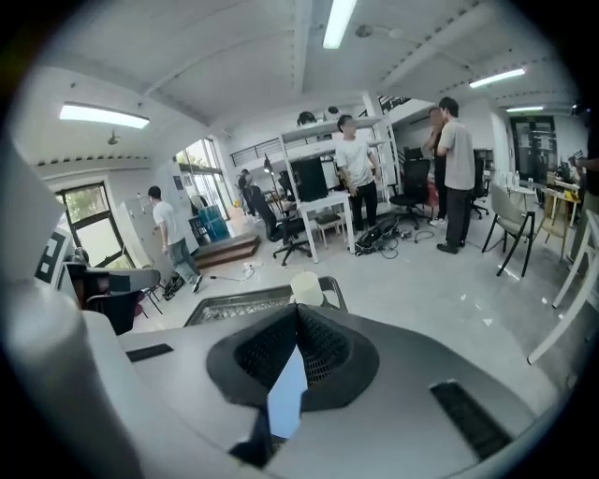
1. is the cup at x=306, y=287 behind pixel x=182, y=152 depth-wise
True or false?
False.
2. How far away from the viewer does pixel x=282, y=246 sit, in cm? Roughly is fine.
255 centimetres.
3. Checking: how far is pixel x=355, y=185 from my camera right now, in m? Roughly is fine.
Close to 1.79 metres.
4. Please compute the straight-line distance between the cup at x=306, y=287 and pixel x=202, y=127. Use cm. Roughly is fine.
approx 341 centimetres
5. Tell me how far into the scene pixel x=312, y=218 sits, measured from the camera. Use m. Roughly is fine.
2.35 metres from the camera.
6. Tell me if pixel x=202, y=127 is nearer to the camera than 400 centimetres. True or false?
True.
